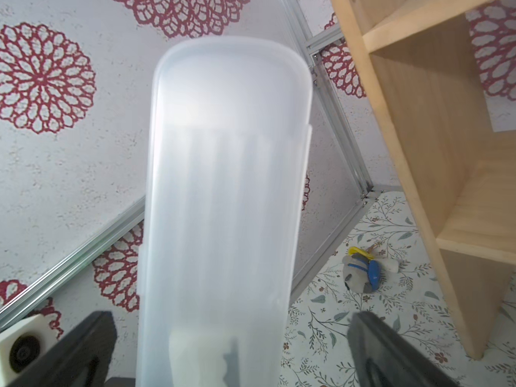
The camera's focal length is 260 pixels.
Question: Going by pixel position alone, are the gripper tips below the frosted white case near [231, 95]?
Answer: Yes.

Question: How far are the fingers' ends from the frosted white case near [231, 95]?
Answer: Approximately 0.093 meters.

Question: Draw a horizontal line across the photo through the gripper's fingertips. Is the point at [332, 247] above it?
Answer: Yes.

